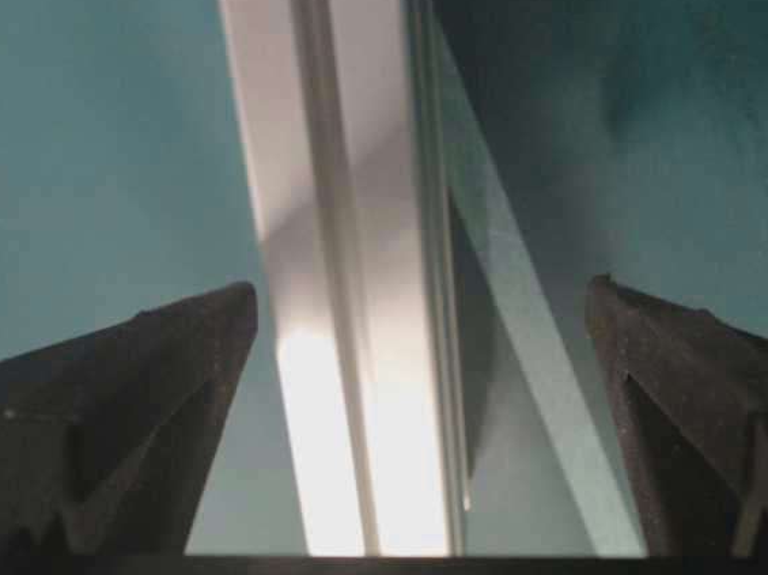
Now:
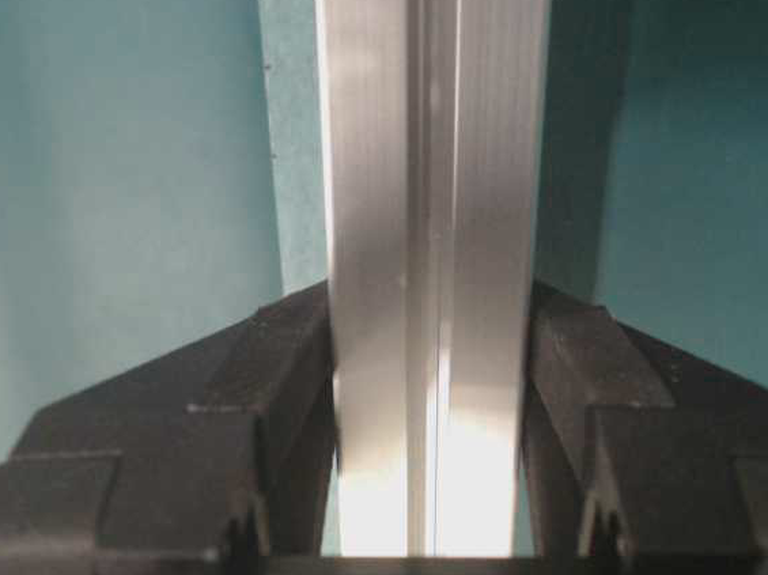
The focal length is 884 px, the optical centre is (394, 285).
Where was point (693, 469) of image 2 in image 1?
on the gripper
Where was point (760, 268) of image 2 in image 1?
out of view
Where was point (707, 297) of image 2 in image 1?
out of view
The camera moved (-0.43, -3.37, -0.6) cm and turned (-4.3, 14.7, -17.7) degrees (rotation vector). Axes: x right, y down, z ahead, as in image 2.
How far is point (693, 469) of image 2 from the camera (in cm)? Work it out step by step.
Match in image 1: it moves with the camera, so can't triangulate
Estimated depth ~ 7.9 cm
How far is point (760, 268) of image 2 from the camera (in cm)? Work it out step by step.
Match in image 1: out of view, so can't triangulate
Estimated depth ~ 20.2 cm
